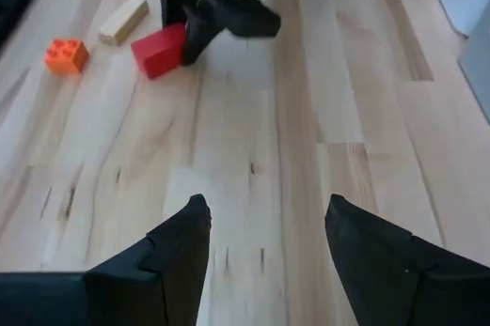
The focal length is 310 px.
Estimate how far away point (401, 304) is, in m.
0.06
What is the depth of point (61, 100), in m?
0.31
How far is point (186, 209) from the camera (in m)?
0.09
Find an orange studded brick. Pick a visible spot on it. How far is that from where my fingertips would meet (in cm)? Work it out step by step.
Where the fingertips would meet: pixel (267, 212), depth ≈ 11.0 cm
Orange studded brick: pixel (65, 55), depth ≈ 31.9 cm
Ahead = object depth - fingertip depth = 31.9 - 11.0 = 20.9 cm
Right of the fingertips ≈ -19.4 cm
Down from the fingertips ≈ -12.9 cm
Total distance = sqrt(ahead^2 + right^2 + down^2) = sqrt(20.9^2 + (-19.4)^2 + (-12.9)^2) = 31.3 cm
